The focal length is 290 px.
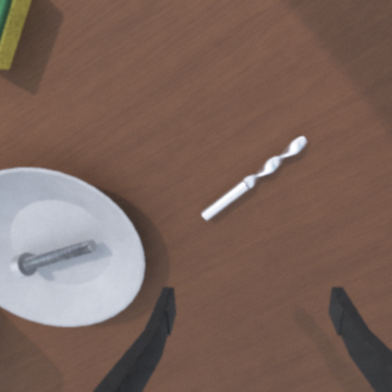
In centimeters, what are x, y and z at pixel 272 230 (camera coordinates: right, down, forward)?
(7.6, 3.4, 28.0)

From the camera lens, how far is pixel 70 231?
0.975ft

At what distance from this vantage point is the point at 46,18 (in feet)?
0.76

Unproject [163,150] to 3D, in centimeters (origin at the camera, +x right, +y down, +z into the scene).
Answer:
(-2.6, -3.9, 26.1)

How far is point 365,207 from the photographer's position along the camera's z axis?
26.1 centimetres

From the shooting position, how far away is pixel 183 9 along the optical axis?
0.22 metres

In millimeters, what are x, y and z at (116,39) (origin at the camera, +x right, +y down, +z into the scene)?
(-59, -118, 231)

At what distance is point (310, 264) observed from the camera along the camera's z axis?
0.954 ft

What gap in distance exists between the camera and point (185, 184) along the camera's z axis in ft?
0.89

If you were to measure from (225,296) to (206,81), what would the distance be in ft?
0.72

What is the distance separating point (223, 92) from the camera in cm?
23.6

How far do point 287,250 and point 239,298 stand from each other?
0.08 metres

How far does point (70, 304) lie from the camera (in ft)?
1.05

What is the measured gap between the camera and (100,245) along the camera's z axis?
30.0 cm
